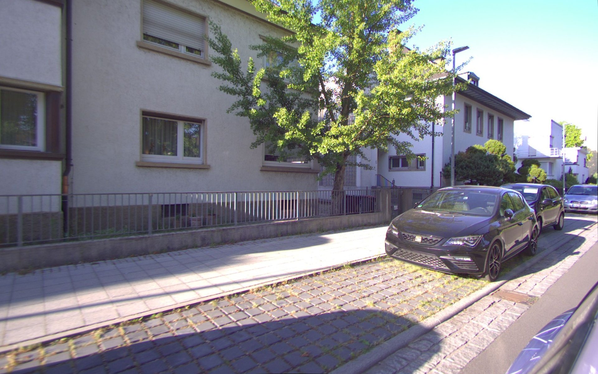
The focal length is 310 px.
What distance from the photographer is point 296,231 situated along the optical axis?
26.5ft

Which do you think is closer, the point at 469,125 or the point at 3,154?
the point at 3,154

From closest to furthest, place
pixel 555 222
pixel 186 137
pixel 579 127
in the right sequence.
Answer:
pixel 186 137 < pixel 555 222 < pixel 579 127

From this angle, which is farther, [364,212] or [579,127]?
[579,127]

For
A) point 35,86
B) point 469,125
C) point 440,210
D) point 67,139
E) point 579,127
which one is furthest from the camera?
point 579,127

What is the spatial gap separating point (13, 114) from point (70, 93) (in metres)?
1.16

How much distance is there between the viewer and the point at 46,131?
21.4 ft

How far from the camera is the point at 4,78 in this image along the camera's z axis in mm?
5935

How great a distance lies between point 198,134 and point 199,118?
61 cm

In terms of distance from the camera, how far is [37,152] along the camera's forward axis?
20.6 ft

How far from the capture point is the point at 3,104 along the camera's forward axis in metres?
6.62

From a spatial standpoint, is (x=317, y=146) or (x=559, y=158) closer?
(x=317, y=146)

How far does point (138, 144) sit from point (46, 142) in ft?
6.84

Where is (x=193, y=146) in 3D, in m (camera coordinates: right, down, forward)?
(-3.24, -1.13, 9.88)

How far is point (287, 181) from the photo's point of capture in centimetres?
1164

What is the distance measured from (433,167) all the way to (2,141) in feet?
68.3

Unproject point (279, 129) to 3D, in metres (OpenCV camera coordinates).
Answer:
(-0.48, -1.59, 9.38)

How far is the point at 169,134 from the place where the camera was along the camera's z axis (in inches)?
369

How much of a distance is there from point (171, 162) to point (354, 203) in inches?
220

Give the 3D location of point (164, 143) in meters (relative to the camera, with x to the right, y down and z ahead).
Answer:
(-3.82, -1.12, 9.02)

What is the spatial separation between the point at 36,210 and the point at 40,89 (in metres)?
2.43

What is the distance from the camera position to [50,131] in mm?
6447

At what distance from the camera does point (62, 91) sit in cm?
701
